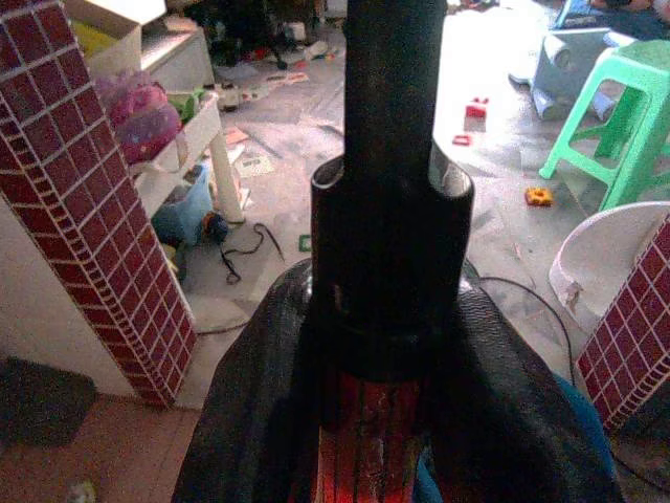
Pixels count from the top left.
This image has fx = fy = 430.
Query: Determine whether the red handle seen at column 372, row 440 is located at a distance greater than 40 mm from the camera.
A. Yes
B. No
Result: A
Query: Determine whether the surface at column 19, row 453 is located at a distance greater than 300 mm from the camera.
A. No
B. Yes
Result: B
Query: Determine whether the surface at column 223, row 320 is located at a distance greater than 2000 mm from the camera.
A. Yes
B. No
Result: B
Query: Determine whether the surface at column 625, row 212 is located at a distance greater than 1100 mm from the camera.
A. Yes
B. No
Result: B
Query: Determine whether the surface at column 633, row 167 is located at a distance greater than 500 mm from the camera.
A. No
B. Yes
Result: B
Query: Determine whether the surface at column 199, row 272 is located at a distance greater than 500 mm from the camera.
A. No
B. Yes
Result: B
